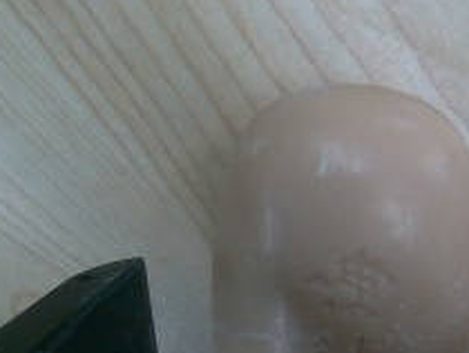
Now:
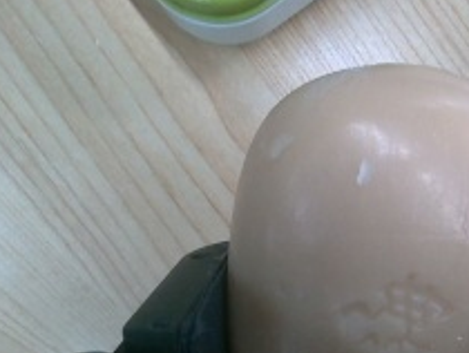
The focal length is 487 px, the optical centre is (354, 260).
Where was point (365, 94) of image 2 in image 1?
moved
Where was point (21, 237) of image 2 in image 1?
[26, 95]
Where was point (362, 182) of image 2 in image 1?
moved
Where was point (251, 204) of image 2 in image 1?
moved
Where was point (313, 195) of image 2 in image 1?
moved
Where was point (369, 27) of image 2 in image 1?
out of view
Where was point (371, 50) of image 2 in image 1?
out of view
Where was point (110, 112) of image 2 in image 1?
out of view
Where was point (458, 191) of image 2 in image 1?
moved
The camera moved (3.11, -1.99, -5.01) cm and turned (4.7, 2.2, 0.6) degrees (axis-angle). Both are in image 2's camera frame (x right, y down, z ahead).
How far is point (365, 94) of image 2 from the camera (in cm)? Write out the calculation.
In image 1: it moved, so can't triangulate
Estimated depth ~ 7.5 cm
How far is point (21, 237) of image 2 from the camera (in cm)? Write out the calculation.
In image 1: (26, 95)
Lens distortion: small
Without the rotation = (26, 95) rotated by (-4.7, -2.2, -0.6) degrees = (5, 138)
Parallax in y = 138 - 237 = -99 px
Pixels from centre = 138 - 260 = -122 px
Depth = (focal length * move down - pixels from centre * move ahead) / parallax = (487 * (-1.99) - (-122) * (-5.01)) / (-99) = (-969.13 - 611.22) / (-99) = -1580.35 / (-99) = 16.0 cm
